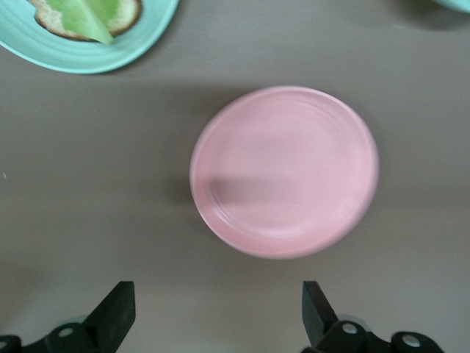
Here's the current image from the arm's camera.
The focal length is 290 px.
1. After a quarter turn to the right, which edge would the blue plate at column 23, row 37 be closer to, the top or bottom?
top
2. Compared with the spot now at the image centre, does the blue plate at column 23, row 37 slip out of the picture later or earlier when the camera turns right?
earlier
